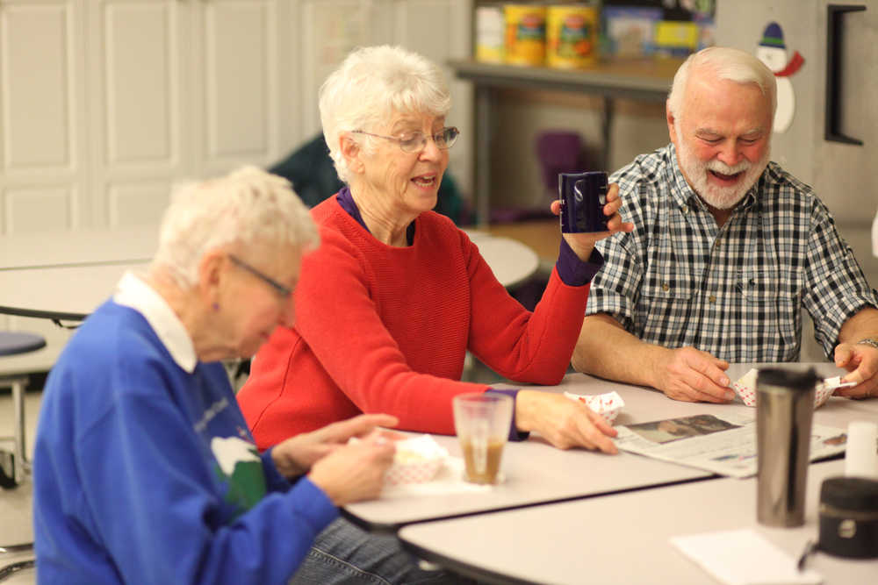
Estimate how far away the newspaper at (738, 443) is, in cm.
278.2
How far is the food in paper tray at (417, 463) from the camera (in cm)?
261.5
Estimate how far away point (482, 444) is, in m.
2.60
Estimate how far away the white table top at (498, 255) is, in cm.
413.3
